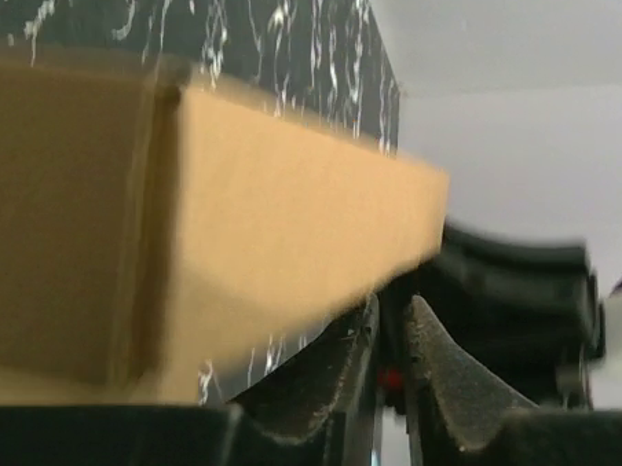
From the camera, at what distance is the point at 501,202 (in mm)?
860

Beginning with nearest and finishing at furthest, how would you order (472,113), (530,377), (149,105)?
(149,105)
(530,377)
(472,113)

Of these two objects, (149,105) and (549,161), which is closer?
(149,105)

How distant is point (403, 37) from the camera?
2.691 ft

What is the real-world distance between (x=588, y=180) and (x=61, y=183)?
0.87m

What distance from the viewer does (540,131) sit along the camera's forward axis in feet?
2.87

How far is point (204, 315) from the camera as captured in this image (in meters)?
0.09

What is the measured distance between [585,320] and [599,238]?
26.63 inches

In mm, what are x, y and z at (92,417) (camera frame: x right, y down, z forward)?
(-12, 10, 36)

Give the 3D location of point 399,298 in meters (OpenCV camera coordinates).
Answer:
(0.036, 0.026, 0.235)

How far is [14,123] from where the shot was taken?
0.08 m

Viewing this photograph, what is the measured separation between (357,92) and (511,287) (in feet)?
1.59

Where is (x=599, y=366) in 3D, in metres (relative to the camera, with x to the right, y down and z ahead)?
(0.110, 0.051, 0.213)

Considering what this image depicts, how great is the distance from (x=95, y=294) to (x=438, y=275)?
0.553ft

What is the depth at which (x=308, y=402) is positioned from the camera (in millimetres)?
83

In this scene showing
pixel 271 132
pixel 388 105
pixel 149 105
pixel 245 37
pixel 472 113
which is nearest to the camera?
pixel 149 105

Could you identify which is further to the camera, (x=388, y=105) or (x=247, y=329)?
(x=388, y=105)

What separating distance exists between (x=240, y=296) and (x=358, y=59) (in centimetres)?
62.4

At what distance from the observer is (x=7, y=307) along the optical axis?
81 mm

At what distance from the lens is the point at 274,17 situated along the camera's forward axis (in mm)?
439

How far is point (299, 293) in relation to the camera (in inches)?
4.43
